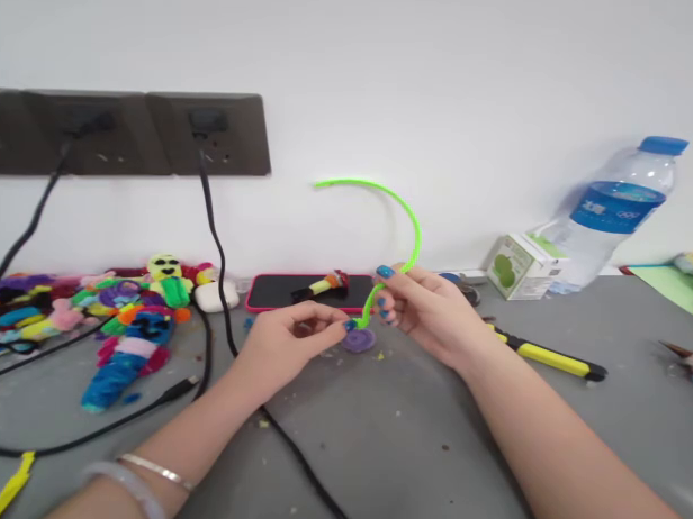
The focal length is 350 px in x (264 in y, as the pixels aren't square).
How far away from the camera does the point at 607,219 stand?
0.346m

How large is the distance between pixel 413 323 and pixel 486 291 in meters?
0.163

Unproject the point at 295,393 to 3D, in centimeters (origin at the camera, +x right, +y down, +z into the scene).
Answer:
(-4.4, 15.6, 30.5)

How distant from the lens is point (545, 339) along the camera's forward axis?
1.172 feet

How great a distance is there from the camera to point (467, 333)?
259mm

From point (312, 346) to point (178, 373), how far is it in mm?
138

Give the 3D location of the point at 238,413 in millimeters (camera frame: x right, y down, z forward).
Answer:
(-78, 148, 250)

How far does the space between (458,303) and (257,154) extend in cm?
23.3

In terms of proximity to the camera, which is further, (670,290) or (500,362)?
(670,290)

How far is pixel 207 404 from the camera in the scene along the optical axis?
0.245 metres

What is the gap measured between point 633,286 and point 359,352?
15.30 inches

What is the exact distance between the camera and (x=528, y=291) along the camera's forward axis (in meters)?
0.400

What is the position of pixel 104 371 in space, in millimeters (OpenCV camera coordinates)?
(-205, 126, 292)

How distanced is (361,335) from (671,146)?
0.354 meters

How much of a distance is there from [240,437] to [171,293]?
18.8cm

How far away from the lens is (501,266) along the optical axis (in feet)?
1.397

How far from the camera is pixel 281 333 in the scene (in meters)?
0.283

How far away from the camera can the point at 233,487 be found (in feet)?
0.798

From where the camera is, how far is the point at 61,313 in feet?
1.094
